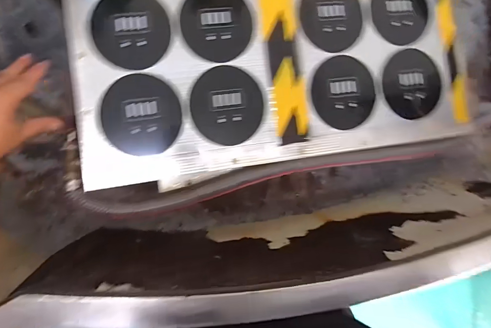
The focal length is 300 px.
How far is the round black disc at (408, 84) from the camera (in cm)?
53.5
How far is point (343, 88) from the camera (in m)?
0.509
